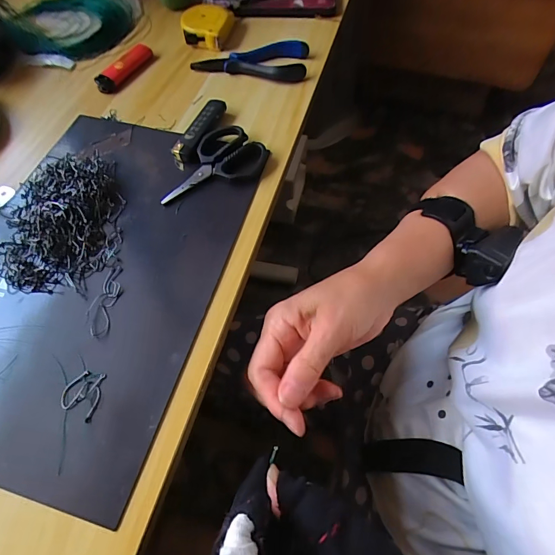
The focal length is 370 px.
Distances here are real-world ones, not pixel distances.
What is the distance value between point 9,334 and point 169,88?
286mm

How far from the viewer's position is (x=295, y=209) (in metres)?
1.260

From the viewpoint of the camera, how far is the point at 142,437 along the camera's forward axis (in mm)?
221

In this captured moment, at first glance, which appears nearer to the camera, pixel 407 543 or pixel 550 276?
pixel 550 276

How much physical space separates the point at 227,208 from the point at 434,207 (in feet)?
0.620

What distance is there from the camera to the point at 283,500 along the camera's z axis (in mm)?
217

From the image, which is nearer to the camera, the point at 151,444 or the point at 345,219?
the point at 151,444

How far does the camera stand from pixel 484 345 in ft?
1.045

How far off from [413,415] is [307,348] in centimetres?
19.7

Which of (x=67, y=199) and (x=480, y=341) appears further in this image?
(x=480, y=341)

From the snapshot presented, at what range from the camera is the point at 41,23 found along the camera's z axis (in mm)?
437

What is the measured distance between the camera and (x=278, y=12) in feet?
1.462

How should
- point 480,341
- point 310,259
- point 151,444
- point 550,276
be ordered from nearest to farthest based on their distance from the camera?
point 151,444 → point 550,276 → point 480,341 → point 310,259

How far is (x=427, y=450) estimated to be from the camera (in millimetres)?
347

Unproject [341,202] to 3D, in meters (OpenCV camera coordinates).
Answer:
(0.246, -0.288, 1.407)

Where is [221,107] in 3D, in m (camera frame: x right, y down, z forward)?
(-0.055, -0.166, 0.356)

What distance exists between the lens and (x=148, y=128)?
357mm

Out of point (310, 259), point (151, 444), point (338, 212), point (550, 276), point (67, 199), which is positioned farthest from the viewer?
point (338, 212)

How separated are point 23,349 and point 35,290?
1.83 inches

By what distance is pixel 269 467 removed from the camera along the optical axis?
232mm

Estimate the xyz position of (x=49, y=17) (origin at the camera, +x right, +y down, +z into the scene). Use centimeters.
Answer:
(-28.2, -32.2, 44.7)

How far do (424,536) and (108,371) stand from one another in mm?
339

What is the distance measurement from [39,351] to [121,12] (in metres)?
0.427
